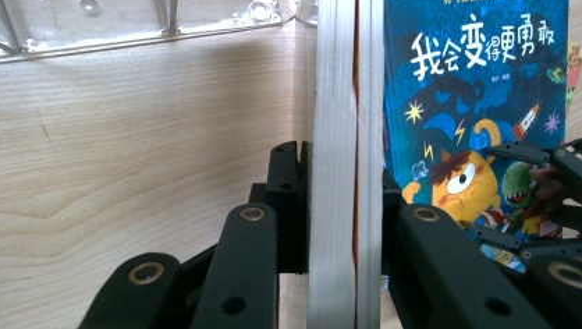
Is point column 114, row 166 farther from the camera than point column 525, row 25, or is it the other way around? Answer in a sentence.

I think point column 525, row 25.

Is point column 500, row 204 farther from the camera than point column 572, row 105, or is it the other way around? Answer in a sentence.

I think point column 572, row 105.

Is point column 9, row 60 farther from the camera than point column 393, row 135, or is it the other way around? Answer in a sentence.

I think point column 393, row 135.

